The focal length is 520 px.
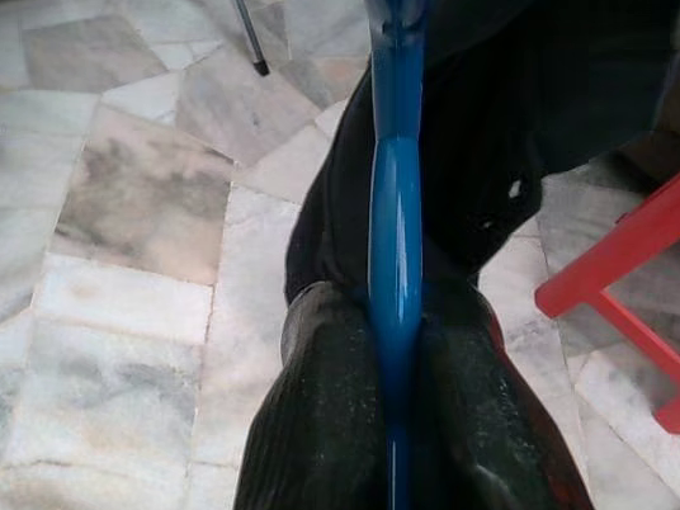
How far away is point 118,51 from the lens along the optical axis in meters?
1.170

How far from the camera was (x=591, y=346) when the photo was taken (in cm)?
94.5

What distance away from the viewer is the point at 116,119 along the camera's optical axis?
1078 millimetres

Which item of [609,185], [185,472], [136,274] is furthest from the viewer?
[609,185]

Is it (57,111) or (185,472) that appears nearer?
(185,472)

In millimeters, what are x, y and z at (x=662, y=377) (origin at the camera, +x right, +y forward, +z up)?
(602, 933, -228)

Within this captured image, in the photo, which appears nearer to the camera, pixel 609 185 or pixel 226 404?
pixel 226 404

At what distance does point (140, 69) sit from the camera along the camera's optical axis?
115.1 centimetres

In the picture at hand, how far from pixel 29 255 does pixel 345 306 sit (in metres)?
1.006

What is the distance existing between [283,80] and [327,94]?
106 millimetres

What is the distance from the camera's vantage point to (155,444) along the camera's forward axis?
0.785m

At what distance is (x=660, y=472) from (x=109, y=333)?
96.8 centimetres

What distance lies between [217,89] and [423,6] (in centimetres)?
114.6

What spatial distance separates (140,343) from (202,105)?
1.754 ft

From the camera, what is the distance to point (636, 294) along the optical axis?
102.1cm

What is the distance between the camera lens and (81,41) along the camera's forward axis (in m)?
1.177

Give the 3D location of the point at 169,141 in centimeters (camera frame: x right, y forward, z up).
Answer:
(-34.9, 106.4, 23.2)

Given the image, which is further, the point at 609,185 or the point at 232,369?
the point at 609,185

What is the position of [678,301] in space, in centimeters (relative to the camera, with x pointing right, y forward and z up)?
(68.9, 102.4, -9.5)

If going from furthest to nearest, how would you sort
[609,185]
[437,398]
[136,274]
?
[609,185]
[136,274]
[437,398]

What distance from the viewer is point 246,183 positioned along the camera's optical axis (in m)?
1.033

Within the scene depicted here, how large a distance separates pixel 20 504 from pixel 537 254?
97.6 centimetres

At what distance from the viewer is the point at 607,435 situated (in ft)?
2.865
